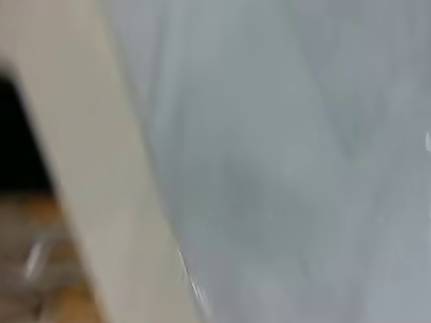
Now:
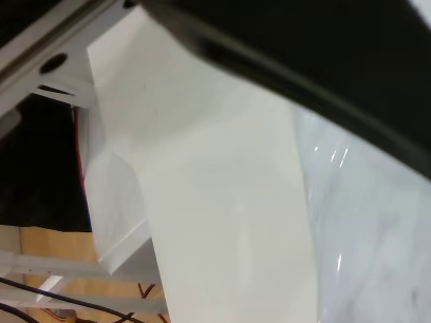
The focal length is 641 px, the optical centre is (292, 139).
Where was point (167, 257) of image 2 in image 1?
[56, 160]
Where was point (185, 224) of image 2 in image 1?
[63, 122]
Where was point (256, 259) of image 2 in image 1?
[121, 128]
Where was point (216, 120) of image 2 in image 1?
[66, 10]
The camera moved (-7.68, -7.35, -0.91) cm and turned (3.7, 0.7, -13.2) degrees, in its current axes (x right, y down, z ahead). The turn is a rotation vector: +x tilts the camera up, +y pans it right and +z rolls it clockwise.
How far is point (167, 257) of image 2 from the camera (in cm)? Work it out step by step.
Match in image 1: (56, 160)
Lens distortion: small
With the camera's turn undone = (56, 160) rotated by (-3.7, -0.7, 13.2) degrees = (43, 146)
Disparity in x = 43 - 167 = -124 px
Pixels from centre = 43 - 292 = -249 px
Depth = (focal length · move right - pixels from centre · move ahead) / disparity = (641 · (-7.68) - (-249) · (-0.91)) / (-124) = (-4922.88 - 226.59) / (-124) = -5149.47 / (-124) = 41.5 cm
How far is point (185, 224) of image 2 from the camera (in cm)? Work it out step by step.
Match in image 1: (63, 122)
Lens distortion: small
With the camera's turn undone = (63, 122) rotated by (-3.7, -0.7, 13.2) degrees = (60, 110)
Disparity in x = 60 - 185 = -125 px
Pixels from centre = 60 - 292 = -232 px
Depth = (focal length · move right - pixels from centre · move ahead) / disparity = (641 · (-7.68) - (-232) · (-0.91)) / (-125) = (-4922.88 - 211.12) / (-125) = -5134 / (-125) = 41.1 cm
